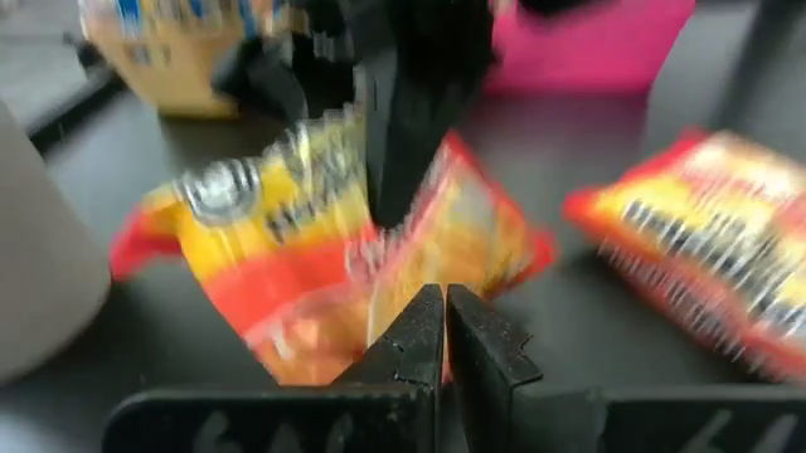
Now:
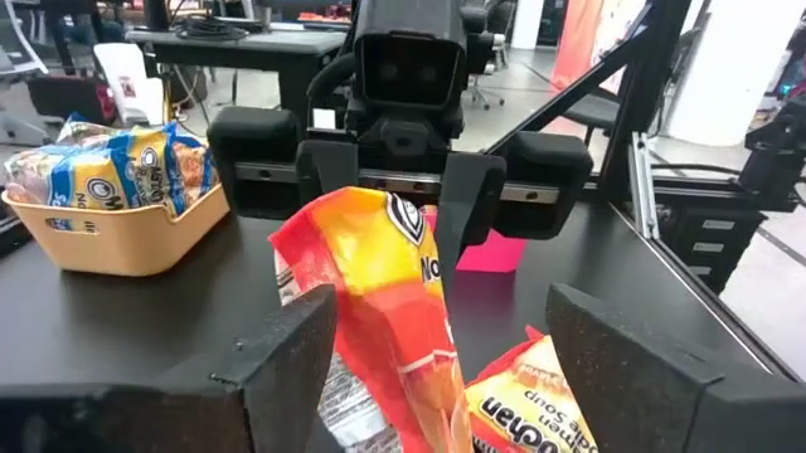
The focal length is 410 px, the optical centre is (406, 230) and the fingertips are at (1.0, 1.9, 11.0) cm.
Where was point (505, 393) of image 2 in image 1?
[661, 198]
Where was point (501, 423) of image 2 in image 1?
[654, 229]
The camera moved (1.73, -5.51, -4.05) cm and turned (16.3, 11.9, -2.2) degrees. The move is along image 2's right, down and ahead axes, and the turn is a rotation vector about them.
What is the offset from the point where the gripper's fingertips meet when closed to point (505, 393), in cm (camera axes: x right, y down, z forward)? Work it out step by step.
In image 1: (661, 198)
Lens distortion: small
Corrected for the turn = (661, 198) rotated by (-16.3, -11.9, 2.2) degrees = (557, 321)
Shift in y = 321 - 393 = -72 px
Pixels from centre = 321 - 230 = 91 px
Depth = (focal length * move down - pixels from centre * move ahead) / shift = (410 * (-5.51) - 91 * (-4.05)) / (-72) = (-2259.1 - (-368.55)) / (-72) = -1890.55 / (-72) = 26.3 cm
Right of the camera = (x - centre x) * depth / focal length = (505 - 406) * 26.3 / 410 = 6.4 cm
Down from the camera = (y - centre y) * depth / focal length = (393 - 230) * 26.3 / 410 = 10.5 cm
From the fingertips = (right, down, depth) - fingertips = (6.4, 10.5, 26.3) - (1.0, 1.9, 11.0) = (5.4, 8.6, 15.3) cm
Between the fingers? no
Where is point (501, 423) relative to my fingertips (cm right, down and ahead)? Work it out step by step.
In image 1: (654, 229)
Lens distortion: small
Corrected for the turn = (654, 229) rotated by (-16.3, -11.9, 2.2) degrees = (554, 351)
Shift in y = 351 - 423 = -72 px
Pixels from centre = 351 - 230 = 121 px
Depth = (focal length * move down - pixels from centre * move ahead) / shift = (410 * (-5.51) - 121 * (-4.05)) / (-72) = (-2259.1 - (-490.05)) / (-72) = -1769.05 / (-72) = 24.6 cm
Right of the camera ≈ 5.8 cm
Down from the camera ≈ 11.7 cm
From the fingertips = (right, down, depth) - fingertips = (5.8, 11.7, 24.6) - (1.0, 1.9, 11.0) = (4.8, 9.8, 13.6) cm
Between the fingers? no
